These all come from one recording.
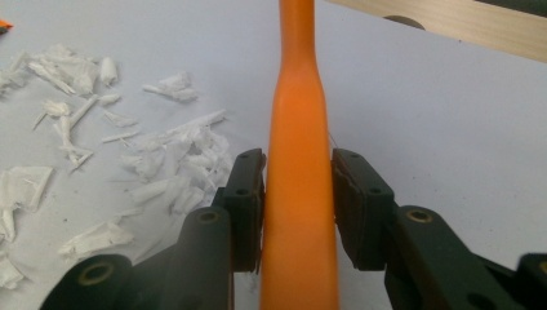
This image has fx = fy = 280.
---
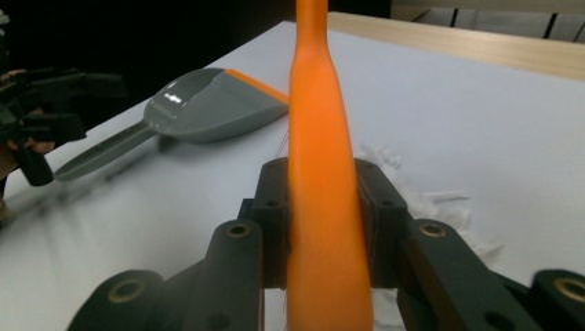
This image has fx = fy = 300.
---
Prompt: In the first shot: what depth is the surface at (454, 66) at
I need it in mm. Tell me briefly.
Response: Looks like 215 mm.

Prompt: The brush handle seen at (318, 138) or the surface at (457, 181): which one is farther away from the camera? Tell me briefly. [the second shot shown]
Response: The surface at (457, 181) is further.

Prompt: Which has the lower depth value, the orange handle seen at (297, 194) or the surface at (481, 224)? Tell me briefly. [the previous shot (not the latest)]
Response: The closer one is the orange handle seen at (297, 194).

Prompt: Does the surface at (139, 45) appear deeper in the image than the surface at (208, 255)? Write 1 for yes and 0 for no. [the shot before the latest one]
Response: 1

